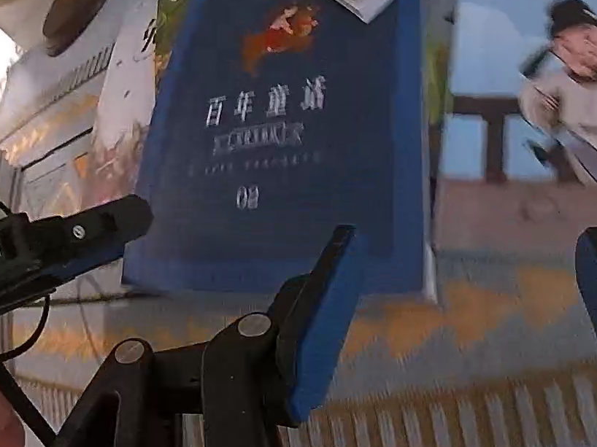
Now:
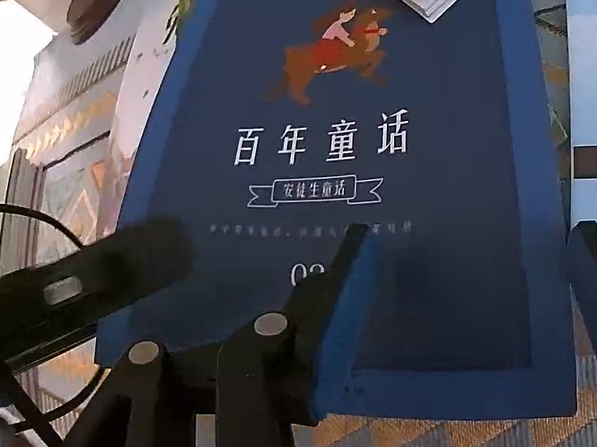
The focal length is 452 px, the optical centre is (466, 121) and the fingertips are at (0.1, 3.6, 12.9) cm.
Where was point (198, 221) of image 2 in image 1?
[179, 171]
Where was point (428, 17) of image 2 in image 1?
[363, 18]
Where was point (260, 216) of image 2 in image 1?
[220, 159]
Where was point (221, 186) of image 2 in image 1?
[196, 142]
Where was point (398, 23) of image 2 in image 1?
[326, 16]
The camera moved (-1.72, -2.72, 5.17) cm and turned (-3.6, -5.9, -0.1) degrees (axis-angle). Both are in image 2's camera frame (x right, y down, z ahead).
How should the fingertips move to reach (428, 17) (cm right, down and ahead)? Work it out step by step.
Same point in image 1: (363, 18)
Lens distortion: too large to triangulate
Depth by eye ≈ 16.9 cm
Right of the camera = (x − centre x) × depth ÷ focal length = (428 − 466) × 16.9 ÷ 452 = -1.4 cm
Down from the camera = (y − centre y) × depth ÷ focal length = (17 − 121) × 16.9 ÷ 452 = -3.9 cm
From the fingertips = (right, down, depth) − fingertips = (-1.4, -3.9, 16.9) − (0.1, 3.6, 12.9) = (-1.5, -7.5, 4.0) cm
If I closed now, would that point be between the fingertips? no
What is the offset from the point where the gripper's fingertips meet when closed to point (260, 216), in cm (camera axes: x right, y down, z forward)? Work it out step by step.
Same point in image 1: (220, 159)
Lens distortion: noticeable, but triangulation still works here
With the camera's turn undone = (220, 159) rotated by (3.6, 5.9, 0.1) degrees = (278, 129)
Disparity in y = 129 − 216 = -87 px
Pixels from centre = 129 − 121 = 8 px
Depth = (focal length × move down − pixels from centre × move ahead) ÷ disparity = (452 × (-2.72) − 8 × 5.17) ÷ (-87) = (-1229.44 − 41.36) ÷ (-87) = -1270.8 ÷ (-87) = 14.6 cm
Right of the camera ≈ -7.3 cm
Down from the camera ≈ 3.4 cm
From the fingertips = (right, down, depth) − fingertips = (-7.3, 3.4, 14.6) − (0.1, 3.6, 12.9) = (-7.4, -0.2, 1.7) cm
If I closed now, would that point be between the fingertips? no
